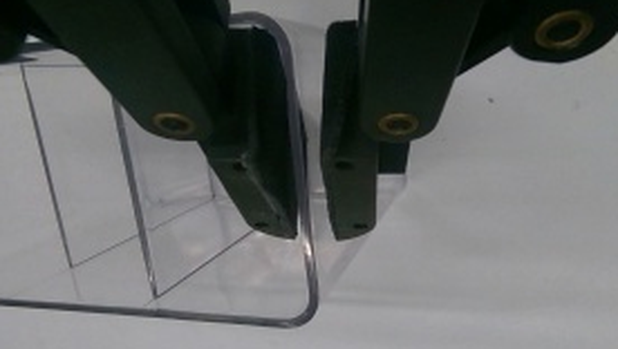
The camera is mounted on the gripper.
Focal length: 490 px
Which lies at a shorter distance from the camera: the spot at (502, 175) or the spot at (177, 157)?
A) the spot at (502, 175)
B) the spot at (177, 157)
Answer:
A)
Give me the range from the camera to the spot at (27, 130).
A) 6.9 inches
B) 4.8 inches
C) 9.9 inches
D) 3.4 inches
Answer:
C)
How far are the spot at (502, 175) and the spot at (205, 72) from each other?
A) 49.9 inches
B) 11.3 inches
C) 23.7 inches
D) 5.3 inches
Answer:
D)
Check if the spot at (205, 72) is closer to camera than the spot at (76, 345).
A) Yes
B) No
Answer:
A)
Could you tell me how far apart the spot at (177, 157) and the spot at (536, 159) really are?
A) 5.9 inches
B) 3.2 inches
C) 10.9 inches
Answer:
A)
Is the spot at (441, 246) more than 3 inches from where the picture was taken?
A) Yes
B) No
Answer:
A)
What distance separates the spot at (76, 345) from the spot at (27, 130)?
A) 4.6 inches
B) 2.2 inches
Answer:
A)
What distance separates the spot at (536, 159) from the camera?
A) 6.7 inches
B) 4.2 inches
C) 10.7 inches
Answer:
A)
